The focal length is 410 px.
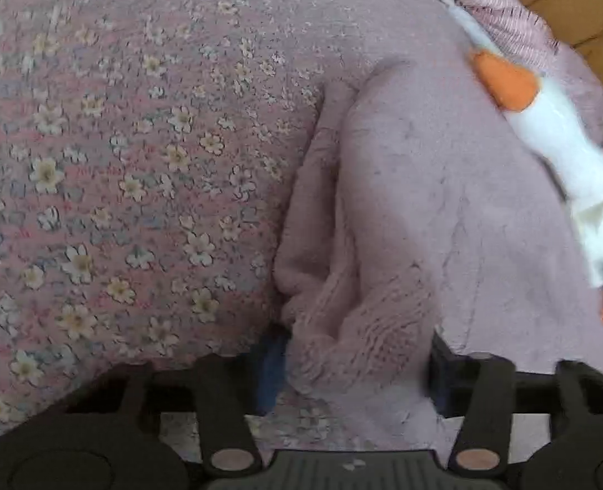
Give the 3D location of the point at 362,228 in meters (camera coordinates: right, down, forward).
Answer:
(0.019, -0.005, 0.134)

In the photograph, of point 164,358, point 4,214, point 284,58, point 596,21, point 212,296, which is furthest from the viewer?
point 596,21

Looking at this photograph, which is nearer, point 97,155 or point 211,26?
point 97,155

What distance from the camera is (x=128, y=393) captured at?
8.3 centimetres

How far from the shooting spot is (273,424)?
0.450 feet

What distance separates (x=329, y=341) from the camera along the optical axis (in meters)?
0.120

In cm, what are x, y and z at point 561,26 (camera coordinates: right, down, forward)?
(156.0, -137.7, 196.2)

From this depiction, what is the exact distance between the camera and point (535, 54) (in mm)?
755

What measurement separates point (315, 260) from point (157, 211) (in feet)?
0.200

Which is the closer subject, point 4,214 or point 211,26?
point 4,214

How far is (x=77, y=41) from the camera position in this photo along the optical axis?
12.7 centimetres

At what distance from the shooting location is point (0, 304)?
8.9 cm

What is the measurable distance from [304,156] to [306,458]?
0.500 ft

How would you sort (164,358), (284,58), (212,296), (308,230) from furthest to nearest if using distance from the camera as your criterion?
(284,58), (308,230), (212,296), (164,358)

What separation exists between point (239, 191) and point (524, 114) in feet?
1.991

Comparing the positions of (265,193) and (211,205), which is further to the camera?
(265,193)

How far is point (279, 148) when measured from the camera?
0.615 ft

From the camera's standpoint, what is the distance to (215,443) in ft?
0.221

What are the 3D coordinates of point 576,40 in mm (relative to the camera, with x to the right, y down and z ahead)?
(1685, -1313, 1991)

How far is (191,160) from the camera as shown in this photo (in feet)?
0.491

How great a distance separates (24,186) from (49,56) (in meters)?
0.052

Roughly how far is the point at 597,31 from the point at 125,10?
9.384ft

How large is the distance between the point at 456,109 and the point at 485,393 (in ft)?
1.354
